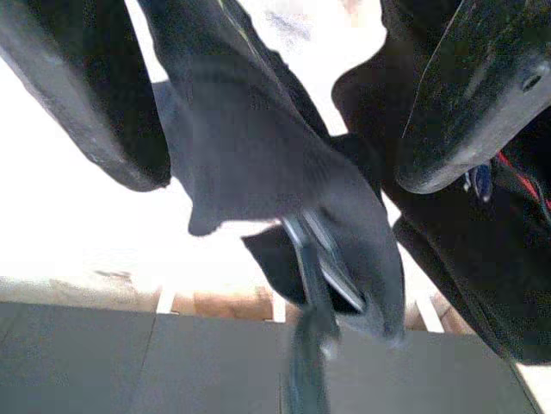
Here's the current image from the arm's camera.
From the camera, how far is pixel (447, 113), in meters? The distance from the camera to pixel (447, 113) is 0.074 meters.
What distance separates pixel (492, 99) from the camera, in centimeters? The distance from the camera to pixel (492, 99) is 6.1 centimeters.
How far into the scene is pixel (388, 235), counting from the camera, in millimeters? In camera coordinates, pixel (388, 235) has a depth of 130 millimeters.
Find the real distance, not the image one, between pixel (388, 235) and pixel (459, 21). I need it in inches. The 3D distance between pixel (388, 235) and pixel (459, 21) comes to 3.0 inches.
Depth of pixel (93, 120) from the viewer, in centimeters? Relative to the camera, pixel (93, 120) sits at a depth of 6.2 centimeters.
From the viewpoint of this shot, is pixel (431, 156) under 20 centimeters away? yes
